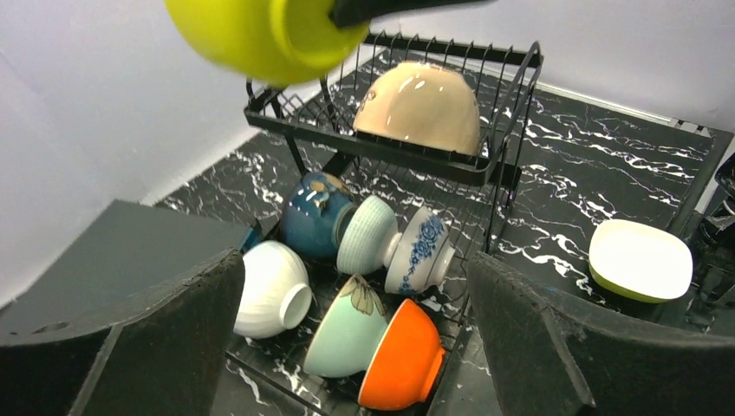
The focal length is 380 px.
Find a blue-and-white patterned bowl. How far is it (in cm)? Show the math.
Position in the image: (425, 250)
Opposite edges: (406, 295), (438, 218)
Size in pixels = √((438 − 406)² + (295 − 218)²) = 83 px
Real size ≈ 9.9 cm
Depth = focal length × real size / size in pixels = 380 × 9.9 / 83 = 45.3 cm
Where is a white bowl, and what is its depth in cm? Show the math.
Position in the image: (276, 290)
Opposite edges: (270, 336), (281, 244)
Size in pixels = √((281 − 270)² + (336 − 244)²) = 93 px
Real size ≈ 10.8 cm
Depth = focal length × real size / size in pixels = 380 × 10.8 / 93 = 44.1 cm
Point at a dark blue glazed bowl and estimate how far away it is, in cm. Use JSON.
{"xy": [320, 207], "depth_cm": 47.0}
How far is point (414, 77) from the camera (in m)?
0.301
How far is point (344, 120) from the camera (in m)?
0.769
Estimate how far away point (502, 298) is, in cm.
11.4
